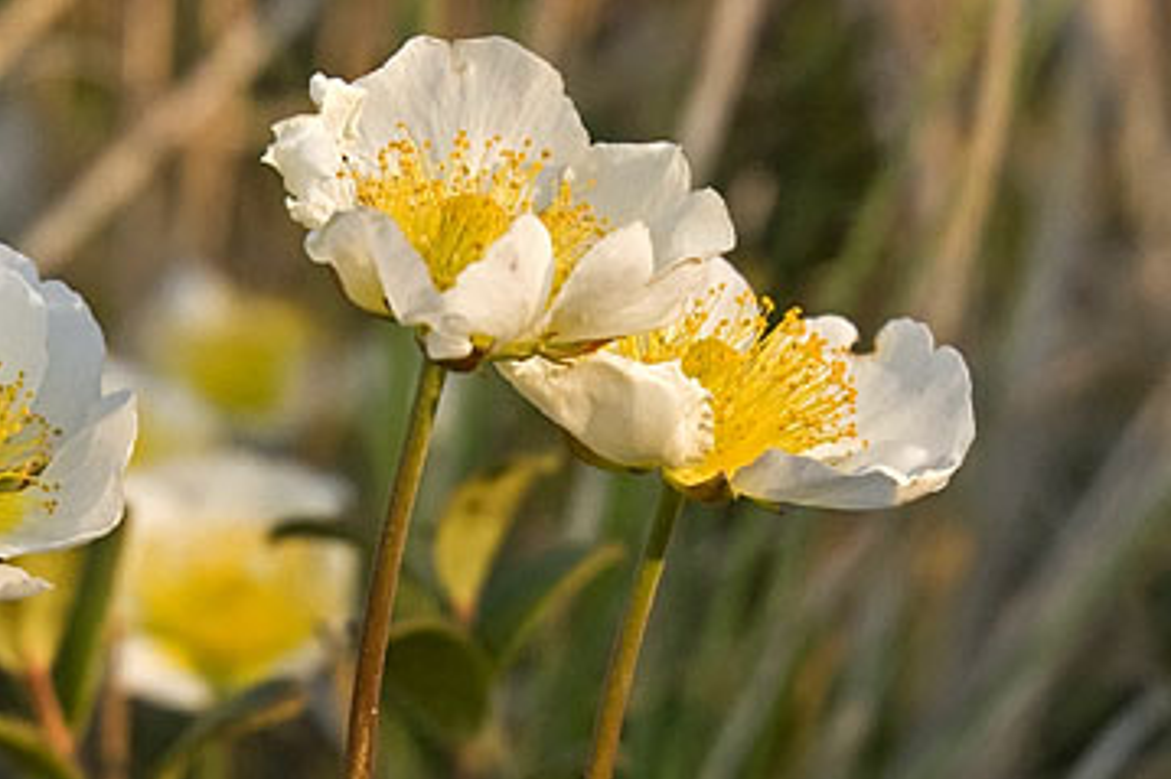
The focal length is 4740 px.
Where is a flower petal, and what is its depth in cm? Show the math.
Location: (888, 431)
Edge pixels: (777, 503), (967, 363)
Size in pixels = sqrt((967 - 777)^2 + (503 - 363)^2) = 236 px
Physical size ≈ 1.6 cm
Depth = focal length * physical size / size in pixels = 4740 * 1.6 / 236 = 32.1 cm
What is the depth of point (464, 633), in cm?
35.6
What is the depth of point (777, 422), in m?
0.311
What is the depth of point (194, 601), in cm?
42.1
